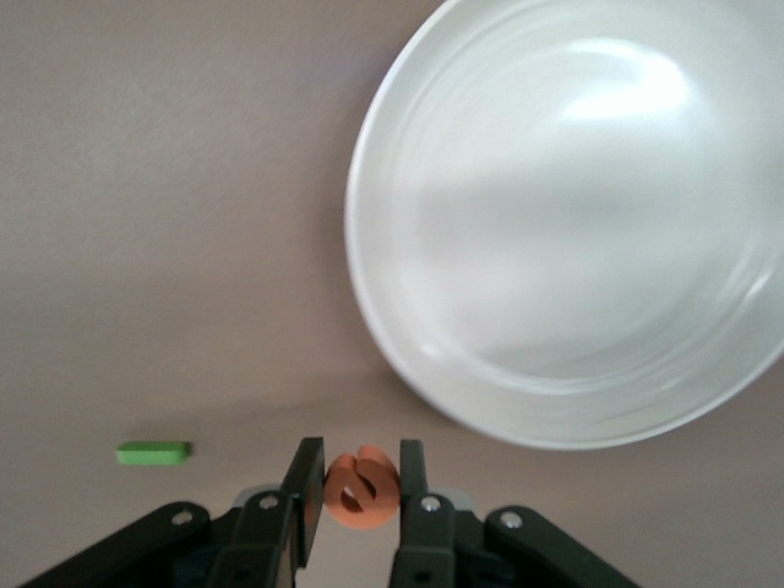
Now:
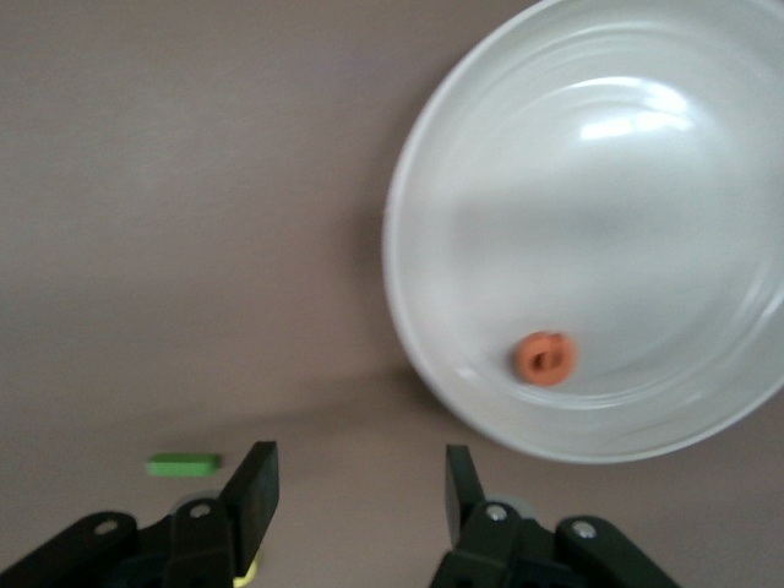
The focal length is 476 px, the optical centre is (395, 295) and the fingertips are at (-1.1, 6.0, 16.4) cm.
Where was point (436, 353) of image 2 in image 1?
[403, 338]
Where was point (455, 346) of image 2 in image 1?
[423, 330]
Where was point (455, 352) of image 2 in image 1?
[423, 337]
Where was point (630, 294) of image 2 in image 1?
[606, 276]
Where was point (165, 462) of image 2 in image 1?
[134, 450]
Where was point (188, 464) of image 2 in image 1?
[158, 452]
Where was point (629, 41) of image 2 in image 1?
[607, 2]
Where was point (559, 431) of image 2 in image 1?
[532, 417]
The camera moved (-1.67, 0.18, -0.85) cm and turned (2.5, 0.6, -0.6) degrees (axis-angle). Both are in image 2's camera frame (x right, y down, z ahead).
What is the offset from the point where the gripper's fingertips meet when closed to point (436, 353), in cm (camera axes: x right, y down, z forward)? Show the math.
Match in image 1: (403, 338)
Lens distortion: small
Without the rotation = (403, 338) rotated by (-2.5, -0.6, 0.6) degrees = (397, 359)
Parallax in x = 397 - 436 = -39 px
Pixels from centre = 397 - 395 = 2 px
Depth = (focal length × move right - pixels from centre × move ahead) / parallax = (476 × (-1.67) - 2 × (-0.85)) / (-39) = (-794.92 - (-1.7)) / (-39) = -793.22 / (-39) = 20.3 cm
Right of the camera = (x - centre x) × depth / focal length = (436 - 395) × 20.3 / 476 = 1.7 cm
Down from the camera = (y - centre y) × depth / focal length = (353 - 295) × 20.3 / 476 = 2.5 cm
Offset = (right, down, depth) - fingertips = (1.7, 2.5, 20.3) - (-1.1, 6.0, 16.4) = (2.8, -3.5, 3.9) cm
Between the fingers? no
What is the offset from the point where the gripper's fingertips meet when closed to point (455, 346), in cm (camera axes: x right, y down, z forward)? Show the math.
Match in image 1: (423, 330)
Lens distortion: small
Without the rotation = (423, 330) rotated by (-2.5, -0.6, 0.6) degrees = (418, 351)
Parallax in x = 418 - 455 = -37 px
Pixels from centre = 418 - 395 = 23 px
Depth = (focal length × move right - pixels from centre × move ahead) / parallax = (476 × (-1.67) - 23 × (-0.85)) / (-37) = (-794.92 - (-19.55)) / (-37) = -775.37 / (-37) = 21.0 cm
Right of the camera = (x - centre x) × depth / focal length = (455 - 395) × 21.0 / 476 = 2.6 cm
Down from the camera = (y - centre y) × depth / focal length = (346 - 295) × 21.0 / 476 = 2.2 cm
Offset = (right, down, depth) - fingertips = (2.6, 2.2, 21.0) - (-1.1, 6.0, 16.4) = (3.7, -3.8, 4.6) cm
Between the fingers? no
